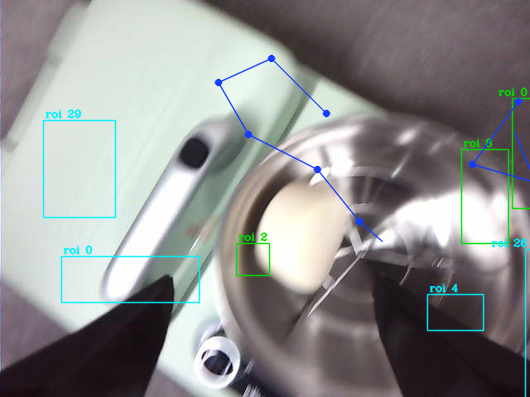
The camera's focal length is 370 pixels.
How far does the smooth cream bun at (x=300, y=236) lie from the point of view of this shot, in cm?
20.3
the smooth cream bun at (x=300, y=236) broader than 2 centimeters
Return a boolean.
true
